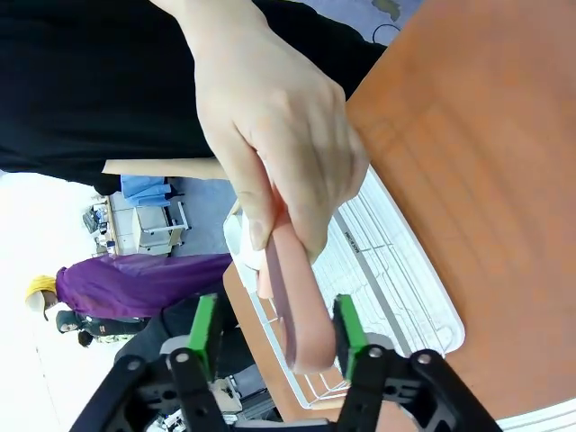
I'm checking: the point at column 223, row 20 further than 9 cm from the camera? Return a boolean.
True
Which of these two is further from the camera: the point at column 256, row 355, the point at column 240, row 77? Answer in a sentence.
Between the point at column 256, row 355 and the point at column 240, row 77, the more distant from the lens is the point at column 256, row 355.
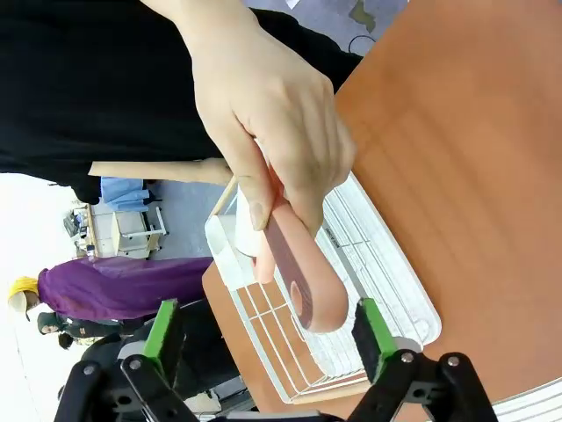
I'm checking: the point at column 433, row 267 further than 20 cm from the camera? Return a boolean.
True
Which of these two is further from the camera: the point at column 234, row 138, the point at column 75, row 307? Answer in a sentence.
Between the point at column 234, row 138 and the point at column 75, row 307, the more distant from the lens is the point at column 75, row 307.
